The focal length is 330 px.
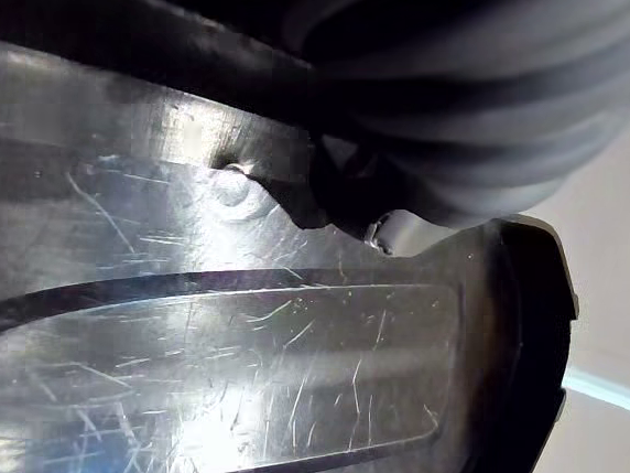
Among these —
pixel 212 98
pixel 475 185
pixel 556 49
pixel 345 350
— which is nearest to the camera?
pixel 556 49

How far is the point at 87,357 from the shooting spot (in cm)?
8.5

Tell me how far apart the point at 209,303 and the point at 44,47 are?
0.071 m

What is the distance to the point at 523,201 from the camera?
0.222 feet

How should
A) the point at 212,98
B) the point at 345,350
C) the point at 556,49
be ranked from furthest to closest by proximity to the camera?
the point at 345,350 > the point at 212,98 > the point at 556,49

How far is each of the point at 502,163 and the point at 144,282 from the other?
87 millimetres

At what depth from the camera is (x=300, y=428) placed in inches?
4.72

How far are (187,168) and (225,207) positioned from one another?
0.014 meters

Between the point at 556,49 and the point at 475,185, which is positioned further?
the point at 475,185

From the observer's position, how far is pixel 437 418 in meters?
0.155

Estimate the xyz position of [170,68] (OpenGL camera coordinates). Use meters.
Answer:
(-0.036, 0.041, -0.083)

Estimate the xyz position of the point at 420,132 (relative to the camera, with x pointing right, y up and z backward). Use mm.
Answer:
(20, 20, -63)

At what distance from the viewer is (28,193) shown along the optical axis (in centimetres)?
7.5

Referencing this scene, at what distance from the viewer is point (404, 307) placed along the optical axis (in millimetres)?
134

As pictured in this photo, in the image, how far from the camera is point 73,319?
0.082 metres

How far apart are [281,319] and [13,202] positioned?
7.4cm

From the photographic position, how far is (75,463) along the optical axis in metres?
0.087

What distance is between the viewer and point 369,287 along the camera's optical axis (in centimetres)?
12.4

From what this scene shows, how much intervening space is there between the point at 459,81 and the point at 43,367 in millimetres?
108

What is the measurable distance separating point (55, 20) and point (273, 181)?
6.0cm

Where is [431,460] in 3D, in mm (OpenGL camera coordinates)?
(55, -106, -158)

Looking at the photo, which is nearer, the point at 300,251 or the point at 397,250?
the point at 397,250

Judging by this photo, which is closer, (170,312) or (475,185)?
(475,185)
